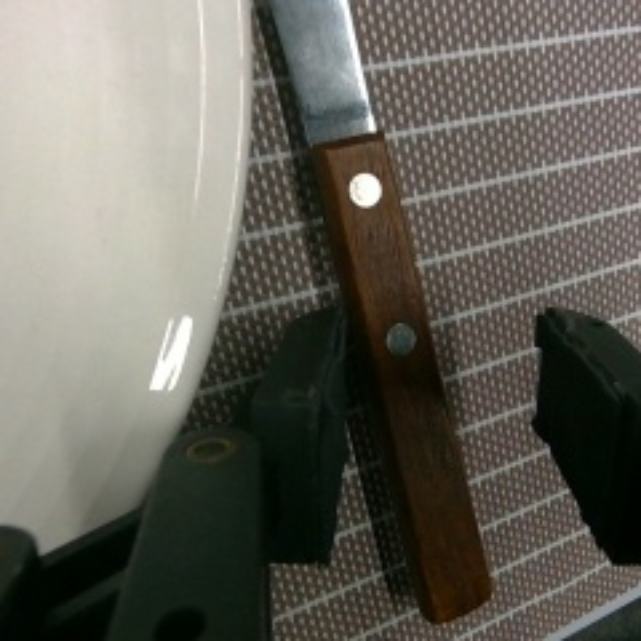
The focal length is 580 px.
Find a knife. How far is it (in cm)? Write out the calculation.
Location: (409, 415)
Edges: (350, 313), (421, 296)
Size in pixels = √((421 - 350)² + (313 - 296)²) = 73 px
Real size ≈ 1.3 cm
Distance from the camera = focal length · real size / size in pixels = 580 · 1.3 / 73 = 10.3 cm
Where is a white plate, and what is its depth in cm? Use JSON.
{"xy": [38, 118], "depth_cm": 6.4}
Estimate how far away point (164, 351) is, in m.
0.07
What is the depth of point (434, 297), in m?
0.12
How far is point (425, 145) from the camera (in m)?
0.11
